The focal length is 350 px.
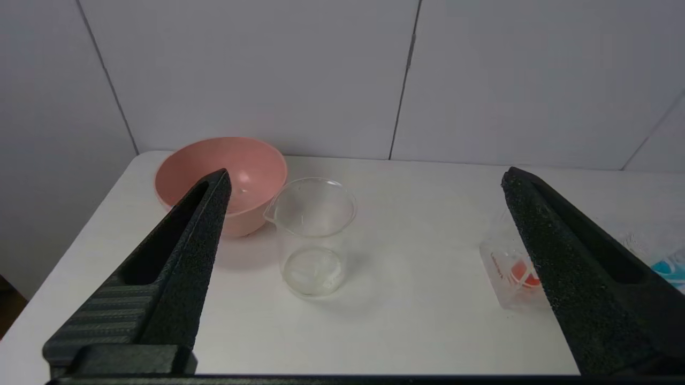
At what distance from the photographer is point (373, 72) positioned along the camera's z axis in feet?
1.53

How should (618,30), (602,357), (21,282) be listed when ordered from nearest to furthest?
(602,357)
(618,30)
(21,282)

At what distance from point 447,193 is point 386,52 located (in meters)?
0.22

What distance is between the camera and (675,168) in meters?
0.59

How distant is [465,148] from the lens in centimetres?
55.5

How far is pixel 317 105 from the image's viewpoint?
0.50 m

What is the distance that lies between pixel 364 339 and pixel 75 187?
561mm

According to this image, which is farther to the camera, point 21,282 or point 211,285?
point 21,282

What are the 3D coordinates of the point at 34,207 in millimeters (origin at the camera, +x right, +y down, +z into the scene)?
(-553, 32, 620)

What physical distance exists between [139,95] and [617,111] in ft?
2.29

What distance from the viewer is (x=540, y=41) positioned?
0.44m

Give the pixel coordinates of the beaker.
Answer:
(314, 243)

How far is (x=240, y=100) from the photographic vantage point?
19.16 inches

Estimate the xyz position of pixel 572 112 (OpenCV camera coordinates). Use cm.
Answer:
(35.1, -11.6, 51.3)

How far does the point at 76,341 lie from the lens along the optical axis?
6.1 centimetres

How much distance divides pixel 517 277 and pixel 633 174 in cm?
37.6

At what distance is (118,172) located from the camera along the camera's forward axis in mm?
569

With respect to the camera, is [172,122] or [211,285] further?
[172,122]
